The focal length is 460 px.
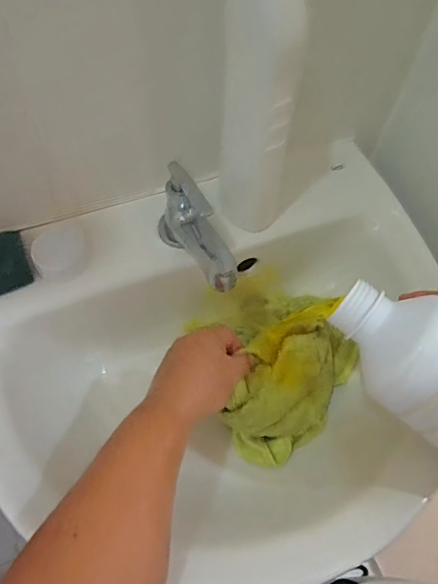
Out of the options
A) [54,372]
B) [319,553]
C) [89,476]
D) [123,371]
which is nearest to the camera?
[89,476]

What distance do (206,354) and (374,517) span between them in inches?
7.25

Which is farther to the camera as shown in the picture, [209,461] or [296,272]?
[296,272]

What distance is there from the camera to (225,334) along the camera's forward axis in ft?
1.33

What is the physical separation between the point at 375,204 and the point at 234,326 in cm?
21.3

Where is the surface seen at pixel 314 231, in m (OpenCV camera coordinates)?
(0.112, -0.071, 0.540)

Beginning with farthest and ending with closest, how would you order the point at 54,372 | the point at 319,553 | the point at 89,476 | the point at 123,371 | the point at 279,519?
the point at 123,371
the point at 54,372
the point at 279,519
the point at 319,553
the point at 89,476

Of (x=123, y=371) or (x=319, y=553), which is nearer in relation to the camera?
(x=319, y=553)

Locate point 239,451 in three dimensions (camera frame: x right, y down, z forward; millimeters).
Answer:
(21, 164, 473)

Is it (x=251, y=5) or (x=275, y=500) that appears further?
(x=275, y=500)

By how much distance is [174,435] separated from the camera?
33.1 cm

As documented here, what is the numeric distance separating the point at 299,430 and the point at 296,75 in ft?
1.05

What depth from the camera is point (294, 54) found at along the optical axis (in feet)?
1.11

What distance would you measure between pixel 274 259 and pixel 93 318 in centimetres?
21.8

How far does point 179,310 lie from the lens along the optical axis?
0.53 m

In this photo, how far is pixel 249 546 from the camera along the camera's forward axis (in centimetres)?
36.3

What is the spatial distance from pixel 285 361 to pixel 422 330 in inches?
6.15

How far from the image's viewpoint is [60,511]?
29.0cm

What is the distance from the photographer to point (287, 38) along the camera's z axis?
330 mm

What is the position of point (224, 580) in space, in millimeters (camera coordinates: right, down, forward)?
(4, 206, 329)

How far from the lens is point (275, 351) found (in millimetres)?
445

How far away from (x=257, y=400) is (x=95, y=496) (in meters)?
0.18

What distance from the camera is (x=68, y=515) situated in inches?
11.18
